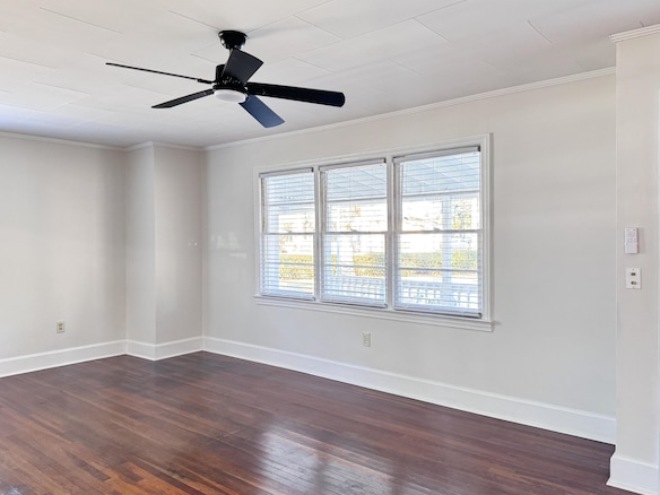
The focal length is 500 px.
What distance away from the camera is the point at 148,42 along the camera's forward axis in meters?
2.72

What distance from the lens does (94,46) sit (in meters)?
2.78

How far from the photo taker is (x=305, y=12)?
241cm

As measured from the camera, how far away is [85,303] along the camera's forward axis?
18.8 ft

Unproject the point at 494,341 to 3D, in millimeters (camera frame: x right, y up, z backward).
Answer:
(1270, -729, -3871)

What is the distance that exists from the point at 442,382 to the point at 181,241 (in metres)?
3.45

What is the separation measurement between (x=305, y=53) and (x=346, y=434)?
2.55 metres

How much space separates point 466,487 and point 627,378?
107 centimetres

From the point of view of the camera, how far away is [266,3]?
2301mm

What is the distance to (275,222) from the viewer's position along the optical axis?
5.44 m

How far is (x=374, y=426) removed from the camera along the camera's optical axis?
3.67 meters

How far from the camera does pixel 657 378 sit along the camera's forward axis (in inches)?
105

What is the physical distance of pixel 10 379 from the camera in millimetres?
4966

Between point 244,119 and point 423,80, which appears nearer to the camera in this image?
point 423,80

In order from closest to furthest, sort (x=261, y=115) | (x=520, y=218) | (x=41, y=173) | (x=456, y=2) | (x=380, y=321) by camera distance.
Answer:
(x=456, y=2)
(x=261, y=115)
(x=520, y=218)
(x=380, y=321)
(x=41, y=173)

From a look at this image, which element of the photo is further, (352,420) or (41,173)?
(41,173)

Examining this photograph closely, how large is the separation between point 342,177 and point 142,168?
254 centimetres

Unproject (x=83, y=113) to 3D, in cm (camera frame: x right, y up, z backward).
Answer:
(-215, 117, -428)

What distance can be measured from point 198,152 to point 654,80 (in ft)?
15.7

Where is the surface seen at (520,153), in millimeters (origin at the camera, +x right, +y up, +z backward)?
(1421, 706, -3719)

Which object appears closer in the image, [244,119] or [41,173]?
[244,119]

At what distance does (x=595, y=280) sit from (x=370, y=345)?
6.52 feet

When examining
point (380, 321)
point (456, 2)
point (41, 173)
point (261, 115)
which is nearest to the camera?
point (456, 2)
